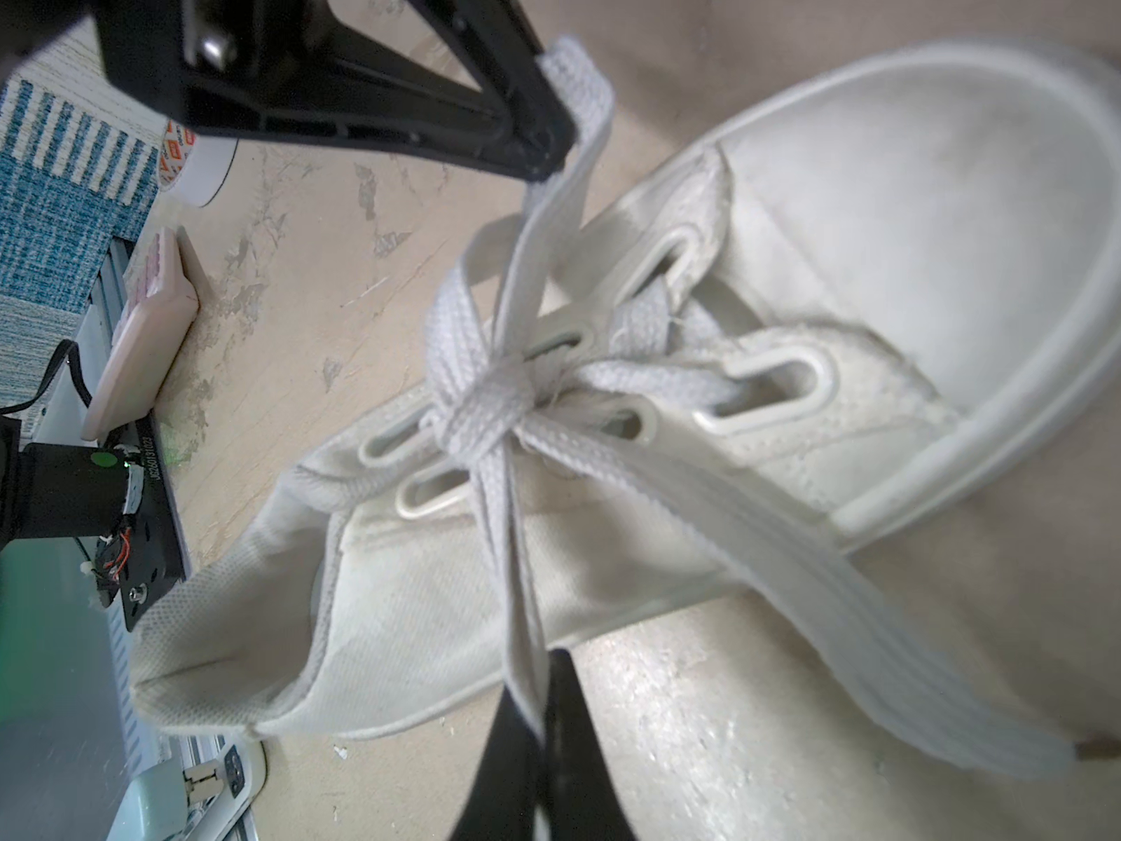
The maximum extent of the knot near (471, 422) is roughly 0.020 m.
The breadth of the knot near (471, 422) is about 0.011 m.
